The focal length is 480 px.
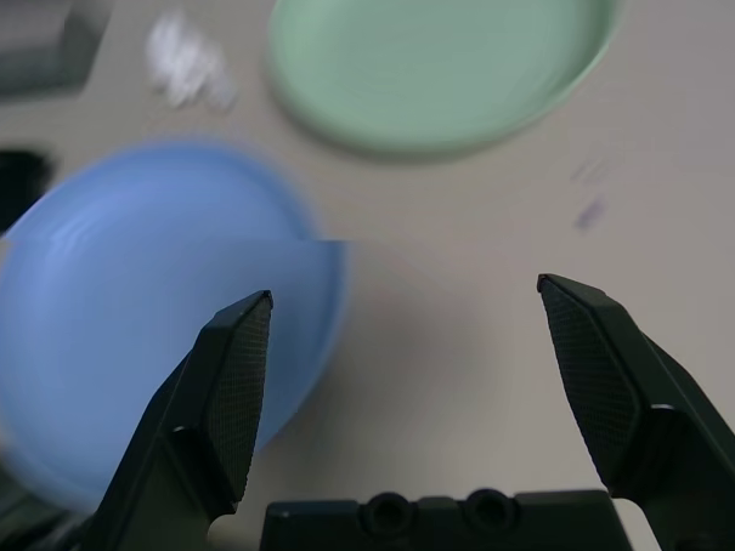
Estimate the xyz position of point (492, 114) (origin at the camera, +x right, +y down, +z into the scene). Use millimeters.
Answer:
(67, -86, 254)

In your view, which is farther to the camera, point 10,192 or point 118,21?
point 118,21

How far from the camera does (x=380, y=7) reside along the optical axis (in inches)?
11.73

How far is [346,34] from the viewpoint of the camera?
11.61 inches

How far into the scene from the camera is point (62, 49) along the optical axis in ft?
1.02

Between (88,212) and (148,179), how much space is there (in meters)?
0.04

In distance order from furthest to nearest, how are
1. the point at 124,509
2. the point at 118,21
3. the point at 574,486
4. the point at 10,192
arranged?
the point at 118,21 → the point at 10,192 → the point at 574,486 → the point at 124,509

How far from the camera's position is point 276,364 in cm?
22.9

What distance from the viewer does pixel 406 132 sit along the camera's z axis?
26.2 cm

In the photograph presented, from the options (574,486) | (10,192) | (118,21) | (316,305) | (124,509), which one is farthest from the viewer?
(118,21)

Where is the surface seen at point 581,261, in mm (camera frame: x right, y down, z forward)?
(101, -7, 223)

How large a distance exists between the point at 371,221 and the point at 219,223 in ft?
0.28

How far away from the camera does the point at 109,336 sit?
9.91 inches

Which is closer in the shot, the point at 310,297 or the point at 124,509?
the point at 124,509

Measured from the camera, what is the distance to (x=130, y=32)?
348 millimetres

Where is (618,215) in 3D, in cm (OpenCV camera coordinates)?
(12.1, -2.9, 22.8)

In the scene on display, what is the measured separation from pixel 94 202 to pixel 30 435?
0.432ft

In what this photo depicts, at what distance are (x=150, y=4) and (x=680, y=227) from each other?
38.5cm

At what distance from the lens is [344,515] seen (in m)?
0.06

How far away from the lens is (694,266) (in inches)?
8.38

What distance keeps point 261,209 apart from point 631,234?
190 millimetres

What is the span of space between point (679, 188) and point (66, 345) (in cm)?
32.2
